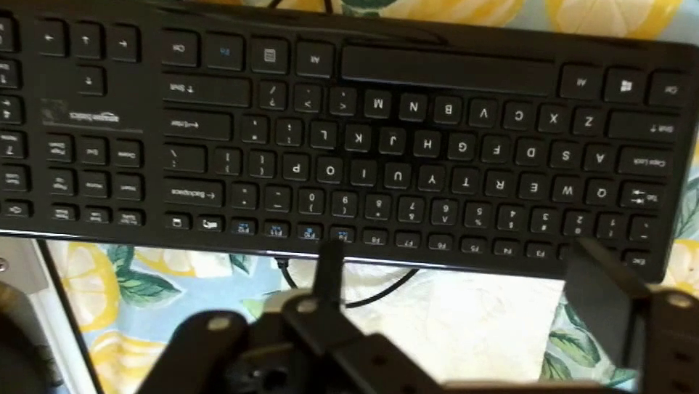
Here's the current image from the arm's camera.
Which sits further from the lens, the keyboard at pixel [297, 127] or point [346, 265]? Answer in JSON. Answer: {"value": "point [346, 265]"}
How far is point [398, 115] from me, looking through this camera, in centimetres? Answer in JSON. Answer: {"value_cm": 28.4}
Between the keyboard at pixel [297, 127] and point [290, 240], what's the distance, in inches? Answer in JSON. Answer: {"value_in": 2.6}
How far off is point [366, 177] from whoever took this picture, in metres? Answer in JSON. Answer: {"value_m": 0.293}
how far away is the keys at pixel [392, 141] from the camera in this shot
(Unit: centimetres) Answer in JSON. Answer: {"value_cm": 28.7}
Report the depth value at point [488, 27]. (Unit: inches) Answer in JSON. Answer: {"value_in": 10.9}
